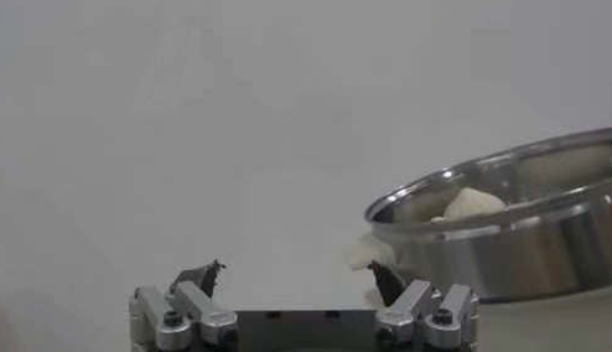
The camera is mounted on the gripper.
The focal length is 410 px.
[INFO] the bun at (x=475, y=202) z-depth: 0.483 metres.
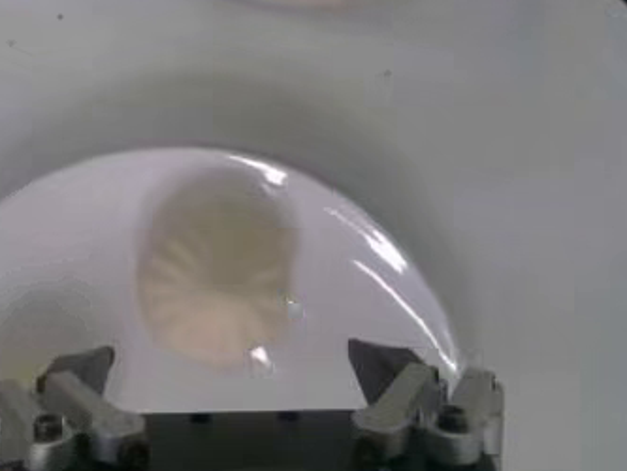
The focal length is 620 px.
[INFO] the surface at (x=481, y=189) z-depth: 0.391 metres.
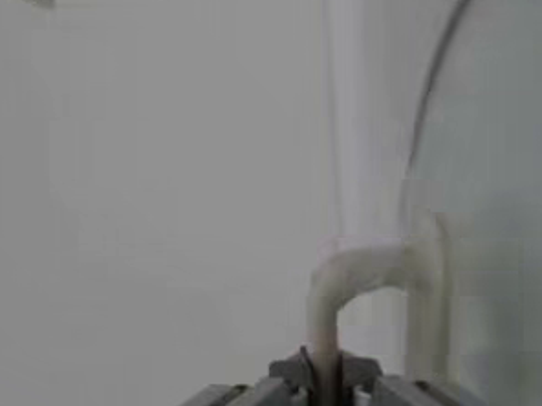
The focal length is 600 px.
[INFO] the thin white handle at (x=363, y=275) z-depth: 0.225 metres.
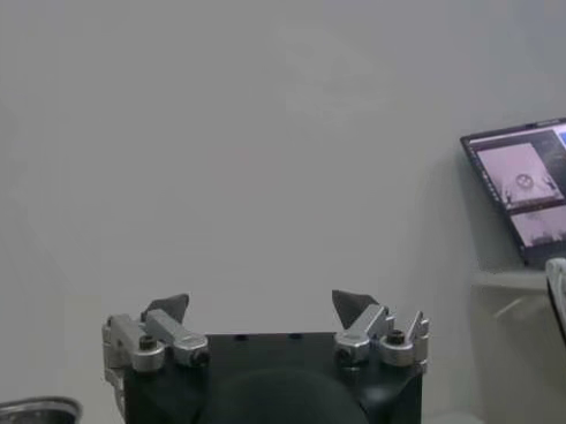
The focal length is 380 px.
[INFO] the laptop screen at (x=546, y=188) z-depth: 0.730 metres.
